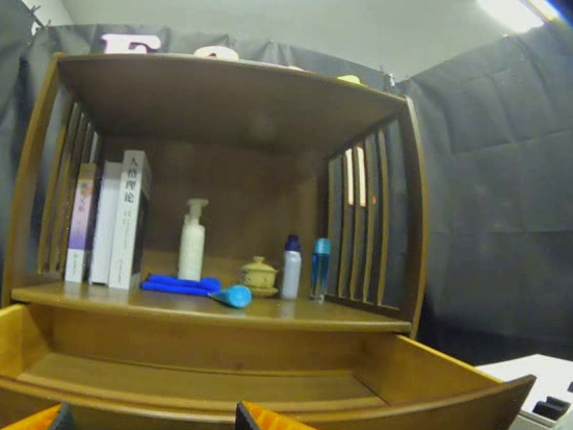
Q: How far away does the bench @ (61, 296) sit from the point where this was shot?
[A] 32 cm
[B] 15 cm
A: [A] 32 cm
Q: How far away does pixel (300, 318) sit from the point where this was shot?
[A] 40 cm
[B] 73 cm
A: [A] 40 cm
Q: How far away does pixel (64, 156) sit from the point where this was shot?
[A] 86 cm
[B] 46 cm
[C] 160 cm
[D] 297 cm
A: [B] 46 cm
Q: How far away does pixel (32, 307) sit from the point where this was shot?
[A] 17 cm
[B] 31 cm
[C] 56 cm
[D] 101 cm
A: [B] 31 cm
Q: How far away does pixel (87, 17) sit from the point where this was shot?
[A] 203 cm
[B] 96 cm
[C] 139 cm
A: [A] 203 cm
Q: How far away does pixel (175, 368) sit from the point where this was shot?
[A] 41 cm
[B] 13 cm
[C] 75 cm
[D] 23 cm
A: [A] 41 cm
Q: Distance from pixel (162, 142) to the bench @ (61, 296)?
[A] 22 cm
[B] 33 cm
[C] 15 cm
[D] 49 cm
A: [D] 49 cm
